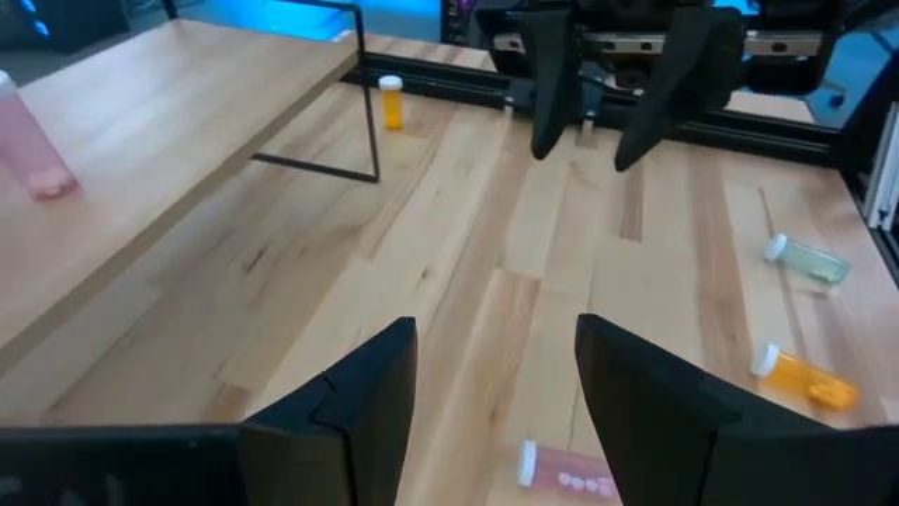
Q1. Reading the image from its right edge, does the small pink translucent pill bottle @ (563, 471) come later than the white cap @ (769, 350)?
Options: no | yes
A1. yes

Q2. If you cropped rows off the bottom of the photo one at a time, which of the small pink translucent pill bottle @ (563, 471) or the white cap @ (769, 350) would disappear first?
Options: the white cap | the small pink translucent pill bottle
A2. the small pink translucent pill bottle

